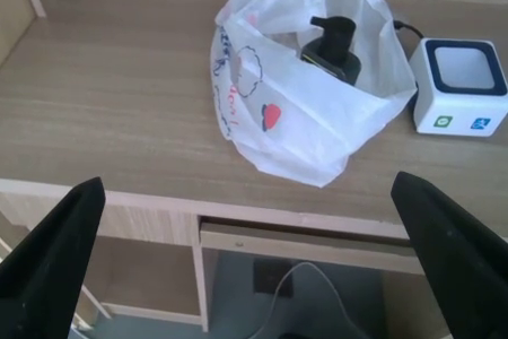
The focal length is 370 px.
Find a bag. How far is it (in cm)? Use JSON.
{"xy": [303, 106], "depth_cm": 34.8}
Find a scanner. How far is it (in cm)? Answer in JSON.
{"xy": [463, 87], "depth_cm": 42.8}
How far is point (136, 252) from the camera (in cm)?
99.1
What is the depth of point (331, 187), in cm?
41.9
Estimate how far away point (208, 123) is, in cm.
46.7
